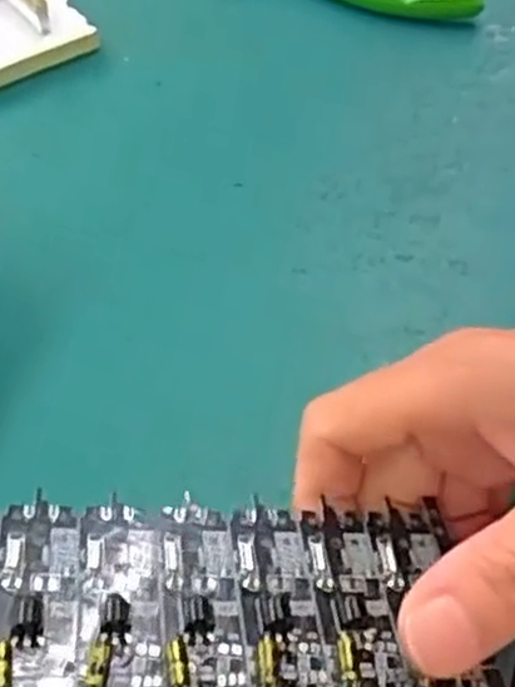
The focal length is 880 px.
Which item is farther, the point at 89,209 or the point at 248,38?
the point at 248,38

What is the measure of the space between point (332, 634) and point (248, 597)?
1.8cm

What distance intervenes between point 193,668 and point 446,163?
0.215 metres

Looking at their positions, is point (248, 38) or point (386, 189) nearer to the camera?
point (386, 189)

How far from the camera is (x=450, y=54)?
357 millimetres

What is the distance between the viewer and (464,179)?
31.6 centimetres

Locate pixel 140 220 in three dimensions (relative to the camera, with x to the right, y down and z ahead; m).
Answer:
(-0.041, -0.044, 0.306)

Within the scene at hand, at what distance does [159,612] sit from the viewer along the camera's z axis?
0.568 feet

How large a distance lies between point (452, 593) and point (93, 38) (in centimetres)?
27.7

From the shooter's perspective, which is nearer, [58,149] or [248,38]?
[58,149]

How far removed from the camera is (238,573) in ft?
0.603

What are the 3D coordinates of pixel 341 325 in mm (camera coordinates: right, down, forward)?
(26, -6, 278)

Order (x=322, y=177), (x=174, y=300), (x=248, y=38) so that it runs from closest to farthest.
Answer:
(x=174, y=300), (x=322, y=177), (x=248, y=38)

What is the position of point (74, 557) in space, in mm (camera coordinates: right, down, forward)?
(-36, 42, 177)

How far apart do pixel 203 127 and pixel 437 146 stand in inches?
3.52

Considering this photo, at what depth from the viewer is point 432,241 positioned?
0.298 m

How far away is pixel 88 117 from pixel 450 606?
0.243m

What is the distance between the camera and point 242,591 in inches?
7.13

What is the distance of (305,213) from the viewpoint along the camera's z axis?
1.006 ft

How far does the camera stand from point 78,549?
0.585 ft

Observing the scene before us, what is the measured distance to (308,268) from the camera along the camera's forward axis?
0.293m

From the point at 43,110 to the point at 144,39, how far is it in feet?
0.192

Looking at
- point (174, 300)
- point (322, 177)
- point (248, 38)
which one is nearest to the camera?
point (174, 300)
